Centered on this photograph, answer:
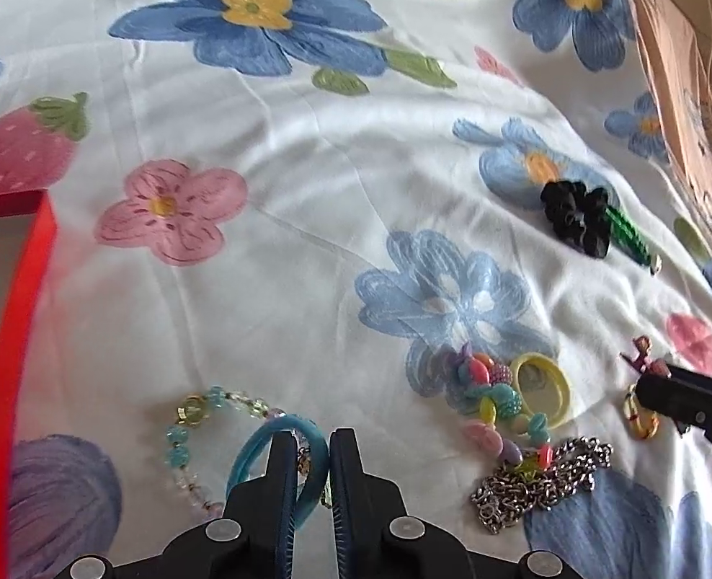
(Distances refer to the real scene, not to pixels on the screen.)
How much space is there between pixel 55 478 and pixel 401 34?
0.506 meters

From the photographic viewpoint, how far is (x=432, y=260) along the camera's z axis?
24.5 centimetres

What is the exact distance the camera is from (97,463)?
5.18 inches

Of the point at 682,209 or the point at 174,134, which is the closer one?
the point at 174,134

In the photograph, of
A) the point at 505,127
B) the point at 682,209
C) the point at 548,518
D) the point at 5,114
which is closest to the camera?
the point at 548,518

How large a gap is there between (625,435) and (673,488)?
0.044 m

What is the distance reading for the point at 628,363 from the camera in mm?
239

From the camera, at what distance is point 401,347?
20.2 centimetres

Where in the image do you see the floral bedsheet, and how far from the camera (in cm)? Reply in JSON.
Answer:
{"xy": [305, 183], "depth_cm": 25.1}

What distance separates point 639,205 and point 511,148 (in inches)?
6.70

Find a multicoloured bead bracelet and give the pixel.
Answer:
[496,407]

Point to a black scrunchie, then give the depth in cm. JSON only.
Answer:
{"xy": [579, 215], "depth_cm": 29.6}

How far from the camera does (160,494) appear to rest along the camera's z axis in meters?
0.132

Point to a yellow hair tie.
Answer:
(543, 389)

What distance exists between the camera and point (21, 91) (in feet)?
0.802

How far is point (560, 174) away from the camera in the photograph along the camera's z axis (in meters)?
0.365

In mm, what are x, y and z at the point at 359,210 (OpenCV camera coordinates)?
(3, -45, 251)

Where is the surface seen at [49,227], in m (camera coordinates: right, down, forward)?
(-0.147, -0.034, 0.178)

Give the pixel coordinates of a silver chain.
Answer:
[543,479]

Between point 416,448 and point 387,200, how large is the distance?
14.7cm

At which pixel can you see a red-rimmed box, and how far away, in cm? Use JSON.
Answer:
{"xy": [21, 324], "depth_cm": 14.4}

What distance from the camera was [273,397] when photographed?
170 mm
